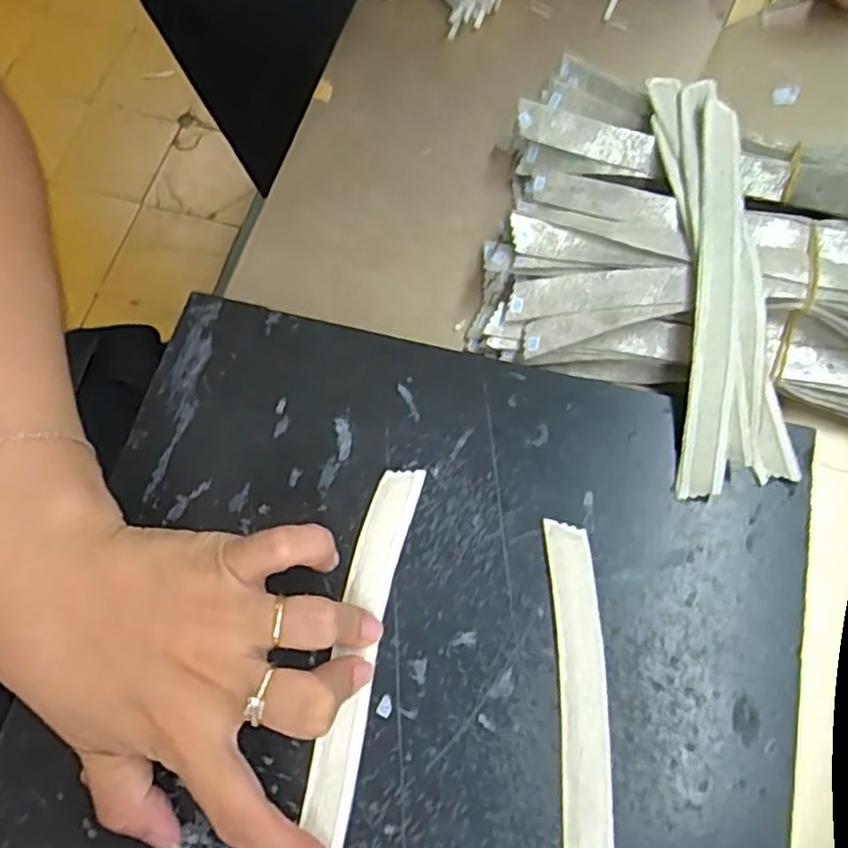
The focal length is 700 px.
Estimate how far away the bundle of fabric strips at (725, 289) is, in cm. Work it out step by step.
Edge pixels: (691, 84), (720, 492)
Actual size ≈ 19.2 cm
Apparent size = sqrt((720 - 691)^2 + (492 - 84)^2) = 409 px
Distance = focal length * actual size / apparent size = 700 * 19.2 / 409 = 32.9 cm
